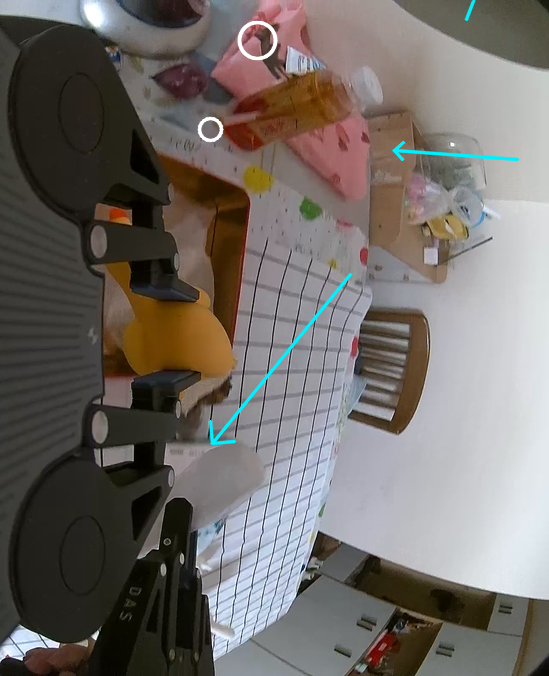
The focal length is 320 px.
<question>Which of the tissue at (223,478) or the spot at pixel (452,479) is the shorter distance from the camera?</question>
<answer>tissue at (223,478)</answer>
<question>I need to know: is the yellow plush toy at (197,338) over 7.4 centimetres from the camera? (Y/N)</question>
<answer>Y</answer>
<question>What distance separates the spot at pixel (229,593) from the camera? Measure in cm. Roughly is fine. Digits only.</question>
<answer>45</answer>
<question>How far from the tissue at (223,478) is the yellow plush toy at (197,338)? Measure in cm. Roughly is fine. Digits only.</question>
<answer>10</answer>
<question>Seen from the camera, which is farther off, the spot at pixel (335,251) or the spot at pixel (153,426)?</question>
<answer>spot at pixel (335,251)</answer>
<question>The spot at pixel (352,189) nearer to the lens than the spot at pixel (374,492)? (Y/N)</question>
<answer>Y</answer>
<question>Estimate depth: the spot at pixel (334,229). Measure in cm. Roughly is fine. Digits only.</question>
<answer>52</answer>
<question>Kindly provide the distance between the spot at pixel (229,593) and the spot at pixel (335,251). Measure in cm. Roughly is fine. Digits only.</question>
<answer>68</answer>
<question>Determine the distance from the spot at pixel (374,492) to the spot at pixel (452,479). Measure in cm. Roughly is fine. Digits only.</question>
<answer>37</answer>
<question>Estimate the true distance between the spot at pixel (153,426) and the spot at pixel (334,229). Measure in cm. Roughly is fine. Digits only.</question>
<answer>51</answer>
